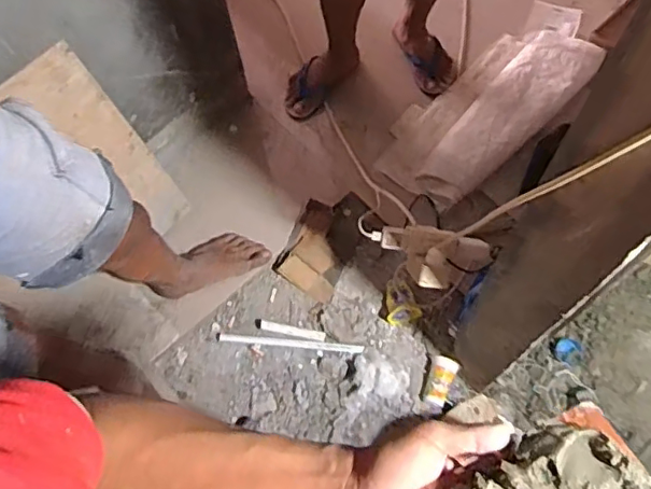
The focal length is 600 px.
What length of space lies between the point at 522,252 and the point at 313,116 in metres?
0.90

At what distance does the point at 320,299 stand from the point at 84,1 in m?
0.76

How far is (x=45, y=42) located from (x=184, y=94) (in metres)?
0.38

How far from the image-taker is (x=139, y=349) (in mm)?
1342

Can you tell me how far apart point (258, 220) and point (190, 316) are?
0.34 metres

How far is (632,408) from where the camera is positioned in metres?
1.32

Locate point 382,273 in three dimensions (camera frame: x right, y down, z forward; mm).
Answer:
(135, 68, 1430)

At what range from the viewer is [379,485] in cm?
42.1

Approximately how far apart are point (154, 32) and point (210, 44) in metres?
0.18

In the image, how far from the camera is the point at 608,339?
1405 millimetres

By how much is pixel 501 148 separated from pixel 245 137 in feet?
2.07

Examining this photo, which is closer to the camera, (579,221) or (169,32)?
(579,221)

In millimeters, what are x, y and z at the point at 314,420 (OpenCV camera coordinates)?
(-23, 376, 1290)

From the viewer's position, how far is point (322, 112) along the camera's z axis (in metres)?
1.54

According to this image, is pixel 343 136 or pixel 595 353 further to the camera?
pixel 343 136

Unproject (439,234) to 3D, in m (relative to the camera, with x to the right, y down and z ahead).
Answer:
(0.216, -0.019, 1.140)

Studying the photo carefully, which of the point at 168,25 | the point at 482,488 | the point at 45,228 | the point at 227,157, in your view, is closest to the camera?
the point at 482,488

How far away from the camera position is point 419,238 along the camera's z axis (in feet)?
3.75

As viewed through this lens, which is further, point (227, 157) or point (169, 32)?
point (227, 157)

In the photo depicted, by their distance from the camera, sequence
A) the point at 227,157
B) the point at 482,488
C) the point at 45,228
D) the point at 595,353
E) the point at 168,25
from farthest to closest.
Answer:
the point at 227,157 → the point at 595,353 → the point at 168,25 → the point at 45,228 → the point at 482,488

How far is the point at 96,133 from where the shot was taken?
1.19 m

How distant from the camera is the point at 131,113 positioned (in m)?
1.32

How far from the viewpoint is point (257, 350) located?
1358 millimetres
